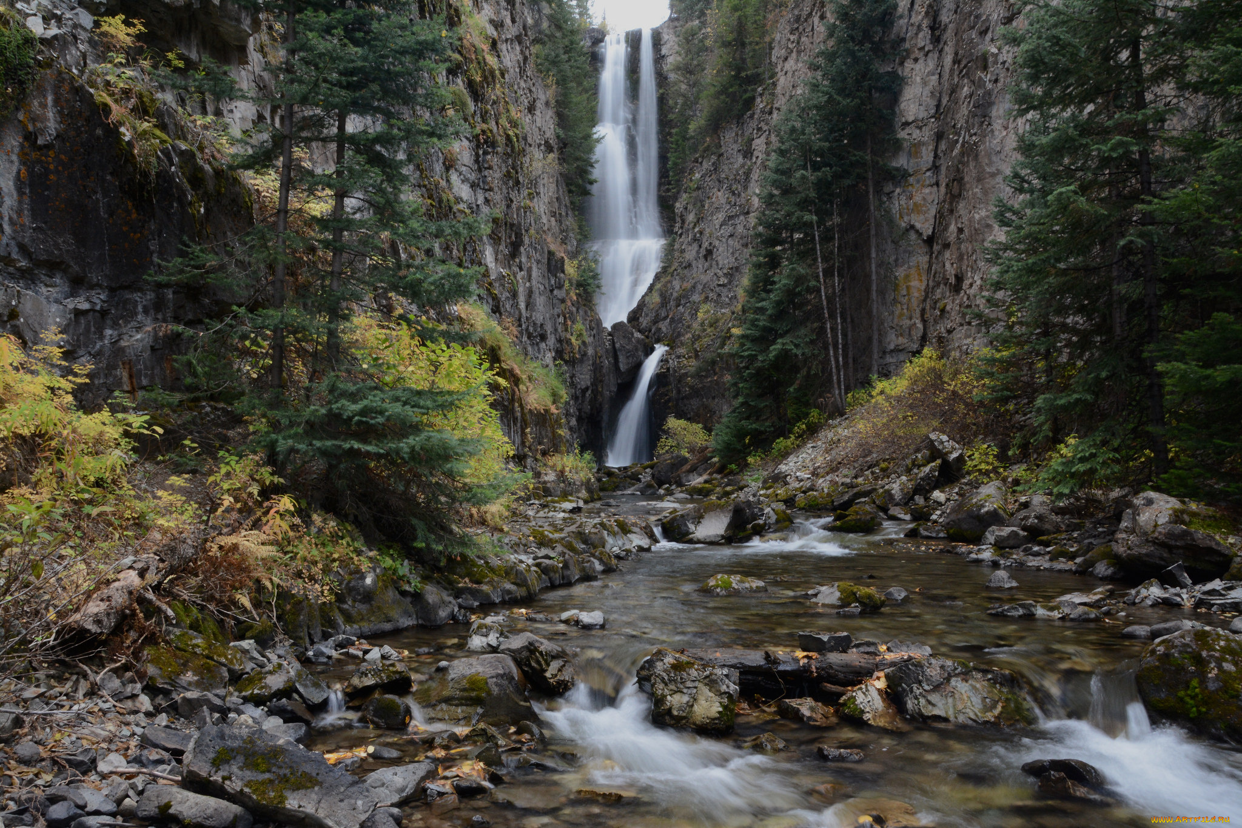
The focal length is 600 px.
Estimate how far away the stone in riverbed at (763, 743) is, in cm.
475.4
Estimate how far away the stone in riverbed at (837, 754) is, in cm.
454.3
